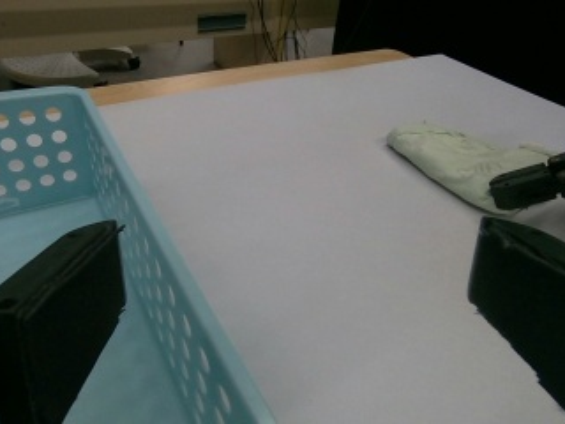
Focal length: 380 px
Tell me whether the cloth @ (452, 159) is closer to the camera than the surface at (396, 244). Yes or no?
No
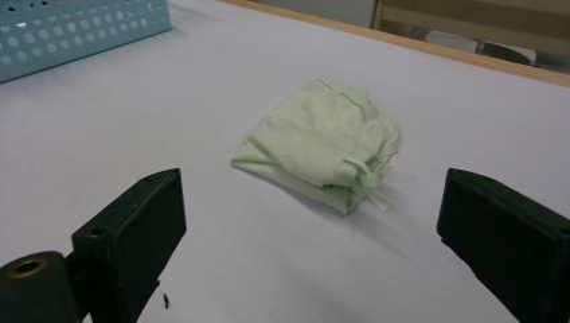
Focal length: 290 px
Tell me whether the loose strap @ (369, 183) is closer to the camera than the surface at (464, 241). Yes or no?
No
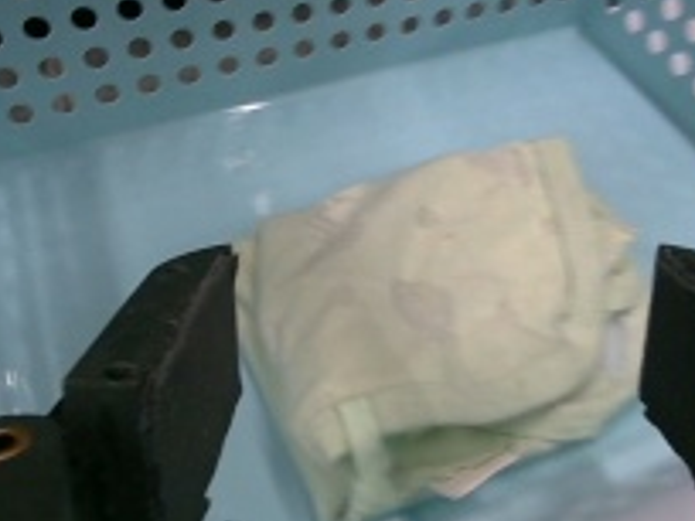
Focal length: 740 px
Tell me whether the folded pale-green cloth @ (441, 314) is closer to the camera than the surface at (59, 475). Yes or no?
No
